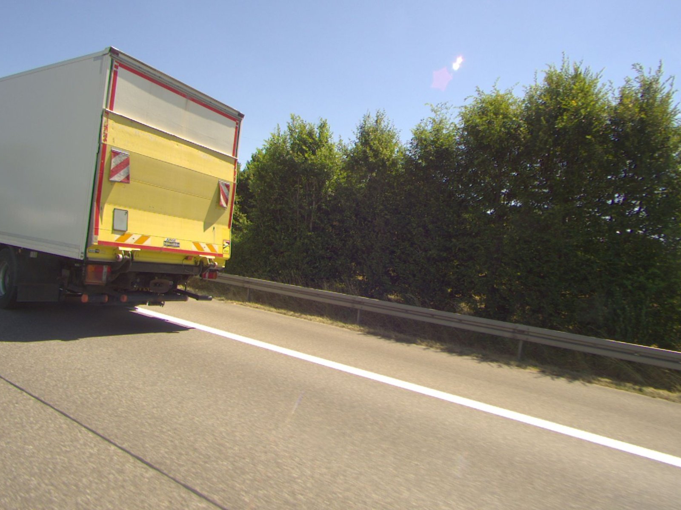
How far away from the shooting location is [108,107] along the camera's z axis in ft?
19.3

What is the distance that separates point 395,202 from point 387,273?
8.67 feet

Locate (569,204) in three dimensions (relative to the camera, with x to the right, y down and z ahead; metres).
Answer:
(5.77, -1.23, 10.43)

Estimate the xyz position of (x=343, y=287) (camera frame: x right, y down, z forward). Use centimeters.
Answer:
(12, 109, 1435)

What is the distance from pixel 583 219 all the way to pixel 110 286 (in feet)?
34.2

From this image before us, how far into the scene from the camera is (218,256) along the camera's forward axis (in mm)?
6556

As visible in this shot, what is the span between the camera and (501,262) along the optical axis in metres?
12.7

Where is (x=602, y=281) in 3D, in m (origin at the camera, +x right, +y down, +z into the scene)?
(6.46, 0.63, 10.17)

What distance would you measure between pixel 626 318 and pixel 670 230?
85.7 inches

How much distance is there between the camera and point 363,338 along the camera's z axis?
931cm

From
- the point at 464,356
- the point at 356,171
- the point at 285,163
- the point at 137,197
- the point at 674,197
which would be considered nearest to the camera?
the point at 137,197

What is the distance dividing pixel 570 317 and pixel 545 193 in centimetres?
314

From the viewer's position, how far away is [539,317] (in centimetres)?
1072

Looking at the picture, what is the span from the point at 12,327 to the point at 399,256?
9692 millimetres

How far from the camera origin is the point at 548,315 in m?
10.7

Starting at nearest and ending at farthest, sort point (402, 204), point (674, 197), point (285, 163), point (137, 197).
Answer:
point (137, 197), point (674, 197), point (402, 204), point (285, 163)

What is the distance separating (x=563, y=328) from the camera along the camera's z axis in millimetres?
10093

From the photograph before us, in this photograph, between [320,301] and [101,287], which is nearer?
[101,287]

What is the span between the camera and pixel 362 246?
45.5 feet

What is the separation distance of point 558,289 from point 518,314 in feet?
3.73

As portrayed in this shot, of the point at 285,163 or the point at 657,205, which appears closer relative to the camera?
the point at 657,205

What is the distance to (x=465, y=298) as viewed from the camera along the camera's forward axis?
13.0 m
